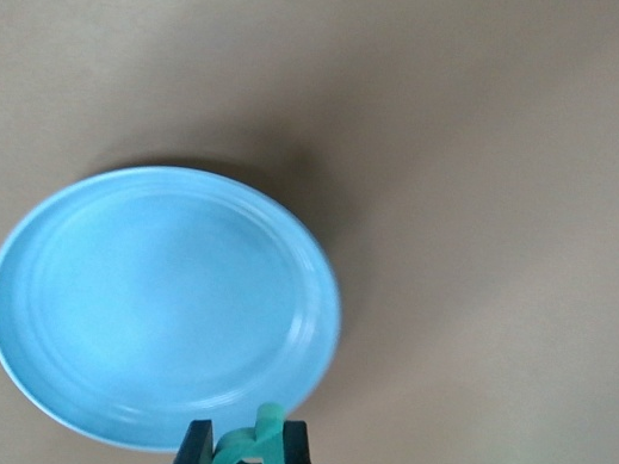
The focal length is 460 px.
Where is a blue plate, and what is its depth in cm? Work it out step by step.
Location: (159, 299)
Edge pixels: (0, 358), (322, 251)
Apparent size = √((322 - 0)² + (358 - 251)²) = 339 px
True size ≈ 19.1 cm
Depth = focal length × true size / apparent size = 460 × 19.1 / 339 = 25.9 cm
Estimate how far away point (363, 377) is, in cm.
33.3
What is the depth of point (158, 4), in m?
0.211
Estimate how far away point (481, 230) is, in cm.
28.8
